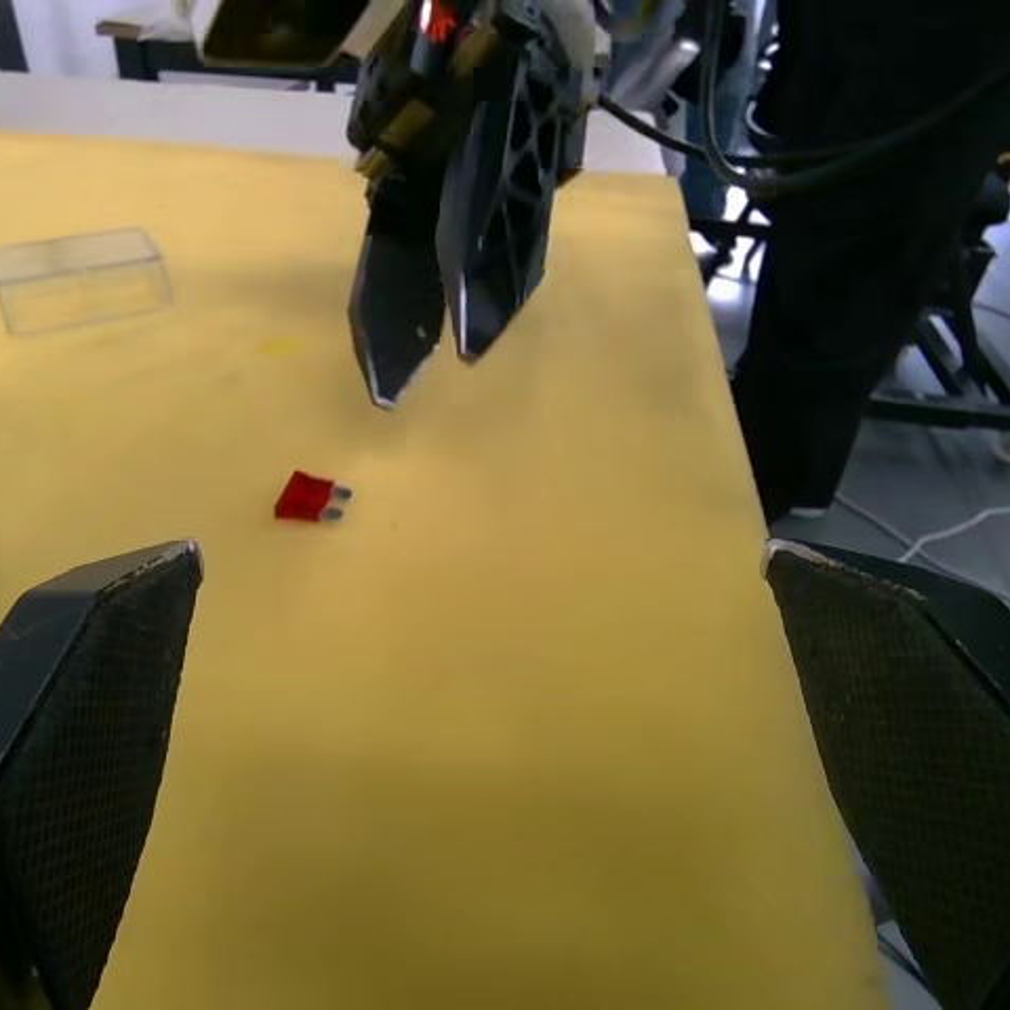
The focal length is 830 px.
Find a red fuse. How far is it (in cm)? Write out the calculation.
Pixel: (310, 495)
Opposite edges: (282, 492), (342, 511)
Apparent span = √((342 - 282)² + (511 - 492)²) = 63 px
Actual span ≈ 1.9 cm
Depth = focal length × actual span / apparent span = 830 × 1.9 / 63 = 25.0 cm
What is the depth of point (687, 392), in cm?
29.7
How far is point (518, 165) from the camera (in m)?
0.207
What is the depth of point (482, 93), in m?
0.207
